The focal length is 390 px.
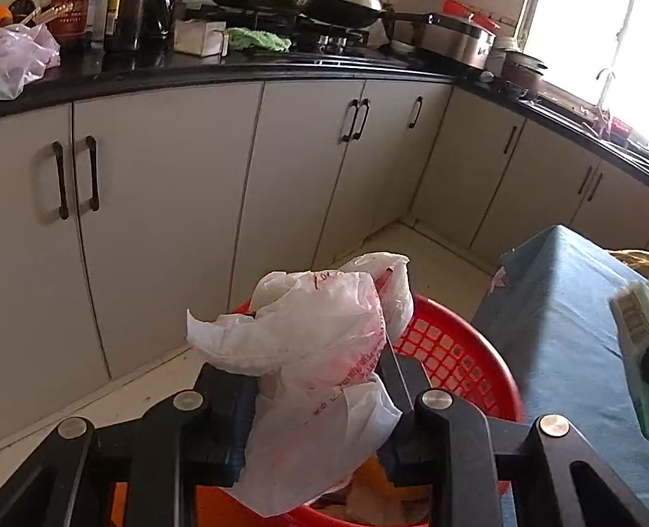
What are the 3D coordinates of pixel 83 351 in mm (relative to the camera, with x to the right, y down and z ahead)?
(-508, 201, 704)

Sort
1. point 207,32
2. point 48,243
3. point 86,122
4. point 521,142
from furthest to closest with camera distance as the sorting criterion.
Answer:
1. point 521,142
2. point 207,32
3. point 48,243
4. point 86,122

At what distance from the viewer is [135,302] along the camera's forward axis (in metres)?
0.762

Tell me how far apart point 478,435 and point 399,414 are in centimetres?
1.8

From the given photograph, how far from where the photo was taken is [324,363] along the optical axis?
0.278ft

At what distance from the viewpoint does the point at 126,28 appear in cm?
49.6

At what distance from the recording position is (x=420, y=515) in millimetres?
216

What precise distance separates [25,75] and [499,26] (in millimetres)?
2187

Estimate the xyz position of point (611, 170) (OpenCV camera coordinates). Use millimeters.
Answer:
(1178, -342, 1244)

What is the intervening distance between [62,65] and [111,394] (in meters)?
0.762

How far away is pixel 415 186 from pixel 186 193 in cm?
129.9

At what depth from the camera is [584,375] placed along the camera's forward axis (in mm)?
282

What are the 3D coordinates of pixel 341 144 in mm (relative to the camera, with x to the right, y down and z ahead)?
(51, -335, 1070)

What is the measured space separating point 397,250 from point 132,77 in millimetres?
1404

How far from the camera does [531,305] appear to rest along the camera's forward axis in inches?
15.23

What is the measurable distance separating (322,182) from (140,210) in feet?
1.913

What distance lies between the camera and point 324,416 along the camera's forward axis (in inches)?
3.18

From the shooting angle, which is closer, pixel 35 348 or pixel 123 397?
pixel 35 348

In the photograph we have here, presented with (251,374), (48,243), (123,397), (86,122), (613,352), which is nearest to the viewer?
(251,374)

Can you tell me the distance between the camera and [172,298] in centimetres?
85.6

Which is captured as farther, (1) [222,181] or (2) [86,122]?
(1) [222,181]

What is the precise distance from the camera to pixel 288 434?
8.1 centimetres

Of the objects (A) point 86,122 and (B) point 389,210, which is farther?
(B) point 389,210
